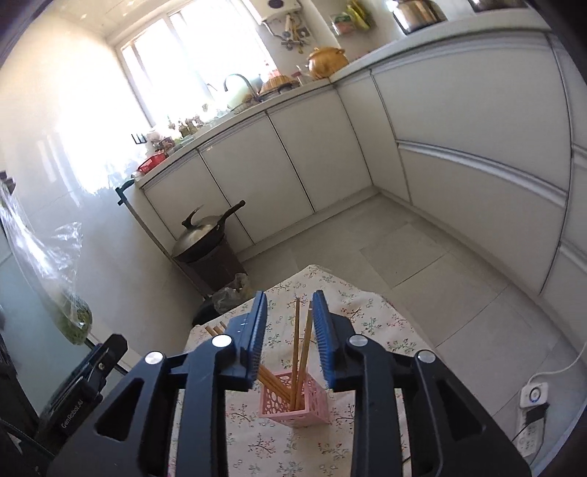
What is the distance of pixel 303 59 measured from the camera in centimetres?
129.8

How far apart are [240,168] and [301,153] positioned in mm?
334

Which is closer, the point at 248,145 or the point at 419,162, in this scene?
the point at 419,162

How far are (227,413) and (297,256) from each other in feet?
3.011

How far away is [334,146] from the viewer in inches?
45.36

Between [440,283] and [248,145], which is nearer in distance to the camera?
[440,283]

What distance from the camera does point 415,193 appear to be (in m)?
0.887

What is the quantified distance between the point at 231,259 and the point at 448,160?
1.038m

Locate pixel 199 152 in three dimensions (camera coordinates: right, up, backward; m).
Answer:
(-0.472, 0.466, -1.043)

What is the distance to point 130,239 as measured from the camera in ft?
2.718

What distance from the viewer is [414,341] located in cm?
33.5

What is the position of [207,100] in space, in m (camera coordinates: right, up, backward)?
(-0.632, 1.093, -1.411)

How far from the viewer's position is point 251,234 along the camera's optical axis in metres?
1.315

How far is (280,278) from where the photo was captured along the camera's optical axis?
1128 mm

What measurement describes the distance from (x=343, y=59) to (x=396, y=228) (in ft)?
3.025

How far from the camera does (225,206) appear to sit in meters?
1.203

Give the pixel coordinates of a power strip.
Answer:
(532, 400)
